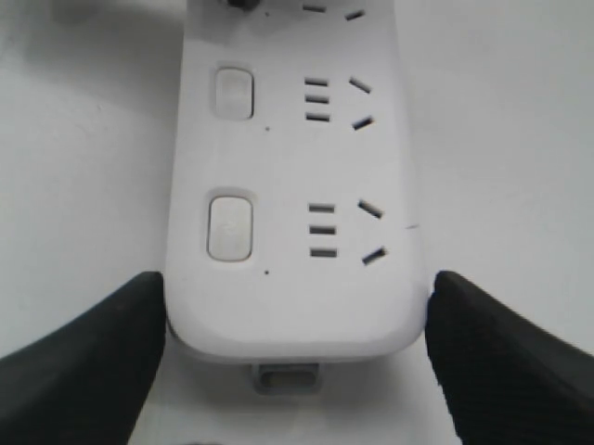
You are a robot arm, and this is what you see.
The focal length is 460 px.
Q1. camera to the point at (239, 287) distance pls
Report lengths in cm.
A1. 10.4

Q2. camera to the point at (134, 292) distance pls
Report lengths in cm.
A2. 10.1

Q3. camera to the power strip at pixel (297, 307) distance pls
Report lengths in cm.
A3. 10.4

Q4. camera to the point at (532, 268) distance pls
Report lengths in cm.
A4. 16.4

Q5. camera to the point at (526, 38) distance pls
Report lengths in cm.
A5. 20.5

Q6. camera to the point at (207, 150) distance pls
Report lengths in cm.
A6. 11.4

